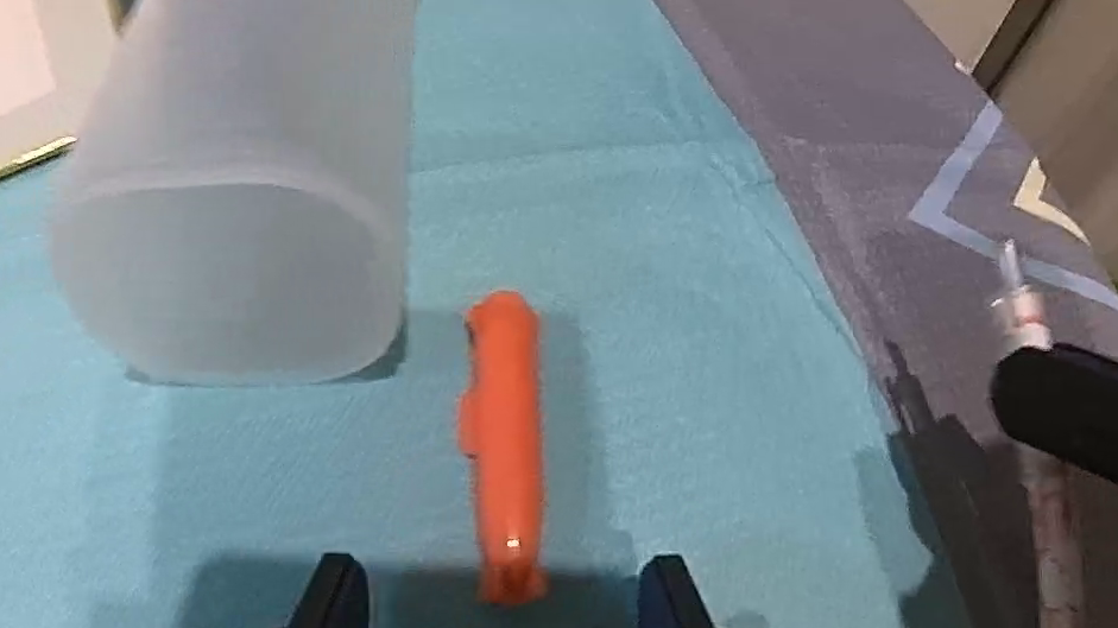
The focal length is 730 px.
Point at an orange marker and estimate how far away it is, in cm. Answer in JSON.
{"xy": [500, 426], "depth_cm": 14.3}
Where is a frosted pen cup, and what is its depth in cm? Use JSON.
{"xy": [229, 191], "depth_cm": 10.4}
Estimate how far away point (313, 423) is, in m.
0.148
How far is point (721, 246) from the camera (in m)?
0.186
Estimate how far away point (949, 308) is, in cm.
19.0
